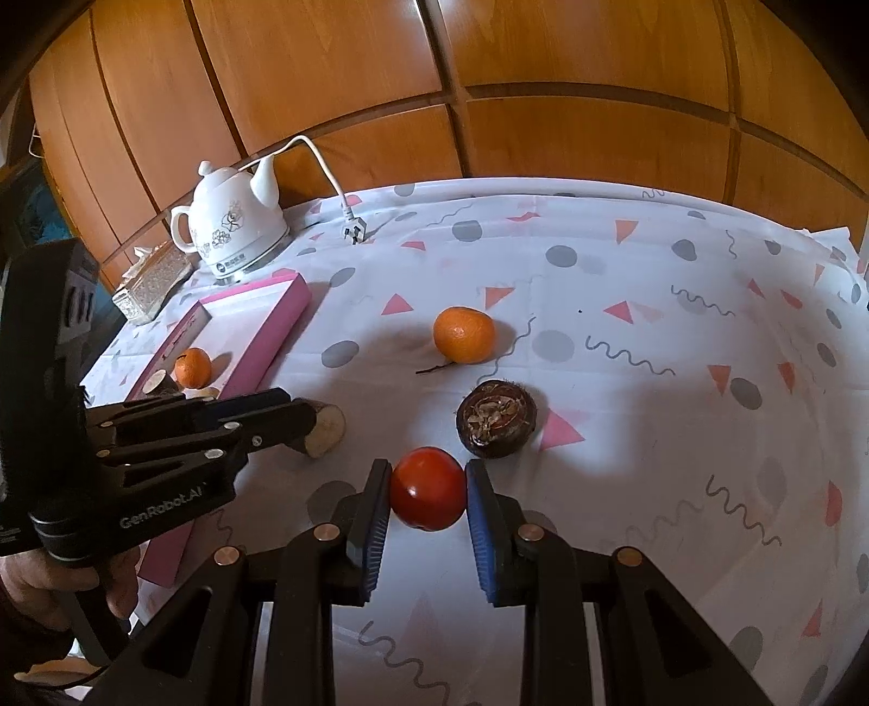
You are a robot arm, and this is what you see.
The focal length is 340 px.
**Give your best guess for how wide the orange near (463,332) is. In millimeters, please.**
39 mm

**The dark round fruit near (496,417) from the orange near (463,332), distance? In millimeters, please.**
60 mm

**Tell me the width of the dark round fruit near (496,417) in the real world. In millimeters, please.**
43 mm

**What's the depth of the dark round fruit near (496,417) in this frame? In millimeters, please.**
165 mm

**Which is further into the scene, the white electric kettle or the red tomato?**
The white electric kettle

